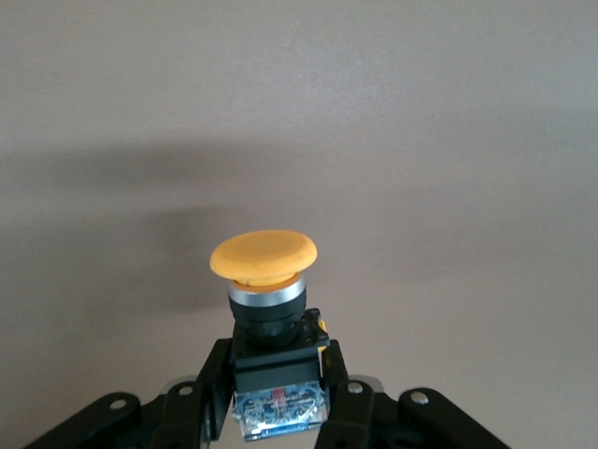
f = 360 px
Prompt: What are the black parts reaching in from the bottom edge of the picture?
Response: The gripper's fingers

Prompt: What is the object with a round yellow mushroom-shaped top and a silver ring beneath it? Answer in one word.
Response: Button

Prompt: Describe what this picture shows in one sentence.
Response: A yellow mushroom-head push button with a clear plastic base is held between the black fingers of a gripper, in front of a plain grey surface with soft shadows.

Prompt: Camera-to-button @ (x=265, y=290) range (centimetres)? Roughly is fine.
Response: 13 centimeters

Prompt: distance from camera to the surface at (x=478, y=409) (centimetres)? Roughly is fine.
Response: 36 centimeters

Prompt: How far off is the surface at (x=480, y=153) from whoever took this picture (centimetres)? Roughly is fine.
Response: 29 centimeters

